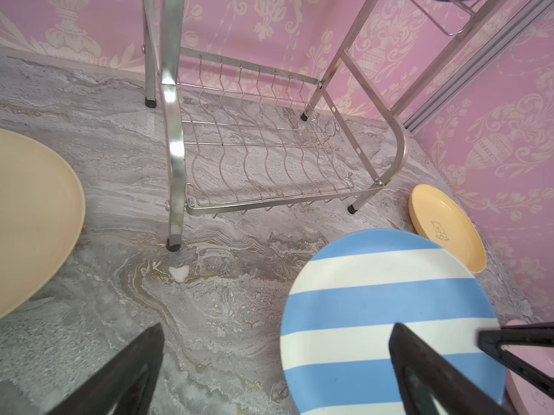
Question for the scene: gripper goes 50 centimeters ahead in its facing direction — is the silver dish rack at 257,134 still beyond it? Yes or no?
no

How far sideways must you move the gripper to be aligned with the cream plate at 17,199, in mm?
left 253 millimeters

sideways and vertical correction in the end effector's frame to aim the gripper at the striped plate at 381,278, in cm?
right 10.8 centimeters, then down 8.1 centimeters

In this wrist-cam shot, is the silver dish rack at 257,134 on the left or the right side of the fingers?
left

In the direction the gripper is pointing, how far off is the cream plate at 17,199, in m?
about 0.148 meters

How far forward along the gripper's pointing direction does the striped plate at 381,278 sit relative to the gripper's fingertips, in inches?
about 4.5 inches

